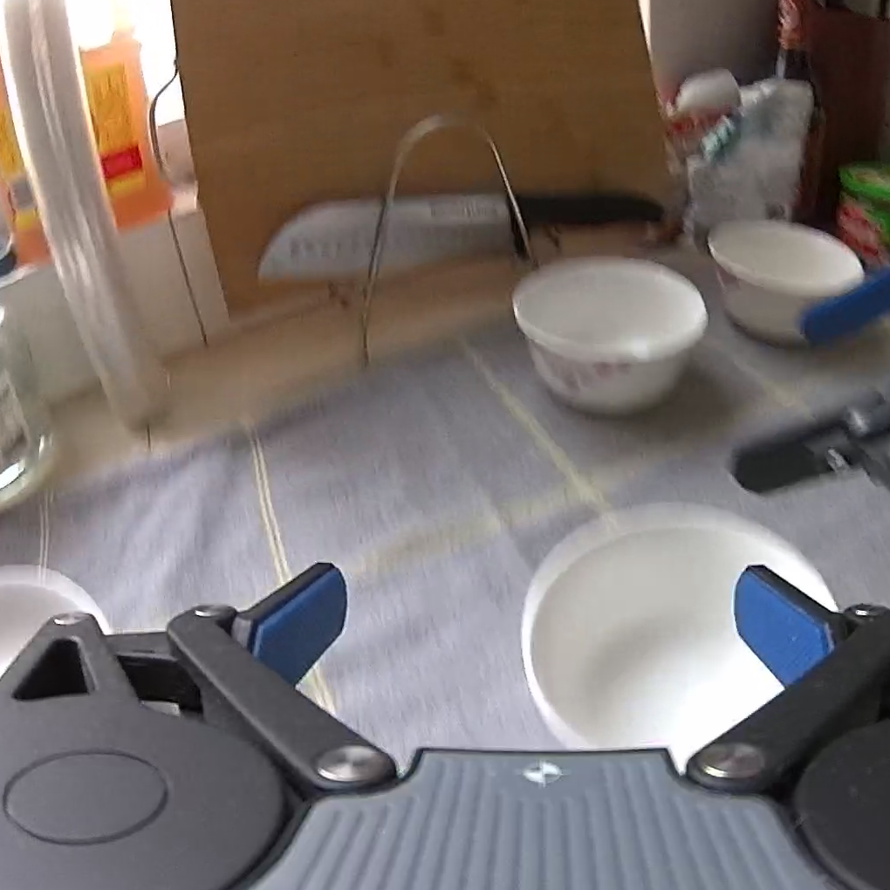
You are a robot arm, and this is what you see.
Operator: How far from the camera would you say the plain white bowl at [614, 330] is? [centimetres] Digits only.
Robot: 41.8
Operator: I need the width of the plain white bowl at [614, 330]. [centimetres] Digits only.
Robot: 9.5
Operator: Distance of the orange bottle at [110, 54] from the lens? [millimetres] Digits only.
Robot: 320
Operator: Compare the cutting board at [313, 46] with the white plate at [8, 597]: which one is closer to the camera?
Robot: white plate
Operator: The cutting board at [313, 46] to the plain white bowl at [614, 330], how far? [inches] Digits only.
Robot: 10.8
